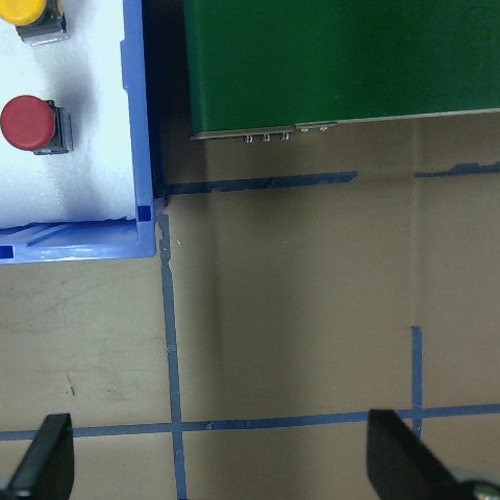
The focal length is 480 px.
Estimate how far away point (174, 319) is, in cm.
46.7
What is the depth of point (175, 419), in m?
0.482
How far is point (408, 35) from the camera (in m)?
0.362
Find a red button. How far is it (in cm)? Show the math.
Pixel: (26, 117)
Edge pixels: (0, 122), (54, 122)
Apparent size = 54 - 0 = 54 px
Actual size ≈ 3.9 cm
Depth = focal length × actual size / apparent size = 480 × 3.9 / 54 = 34.7 cm
